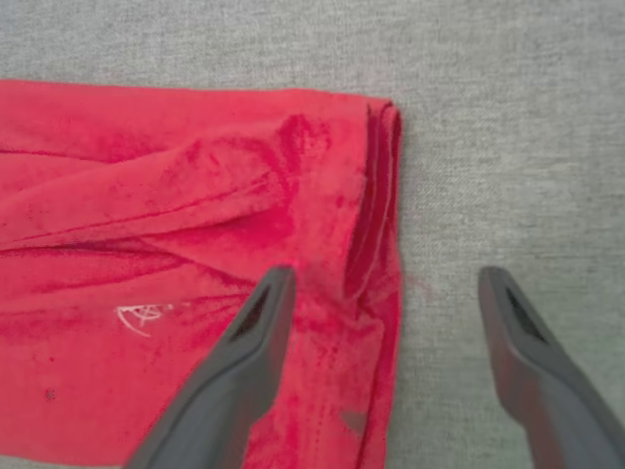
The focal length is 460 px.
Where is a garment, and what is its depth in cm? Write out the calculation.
Location: (36, 228)
Opposite edges: (80, 464), (93, 86)
Span in pixels = √((93 − 80)² + (464 − 86)²) = 378 px
True span ≈ 13.4 cm
Distance from the camera = focal length × true span / span in pixels = 460 × 13.4 / 378 = 16.3 cm
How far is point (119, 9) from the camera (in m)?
0.165
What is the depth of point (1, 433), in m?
0.166
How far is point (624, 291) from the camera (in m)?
0.128
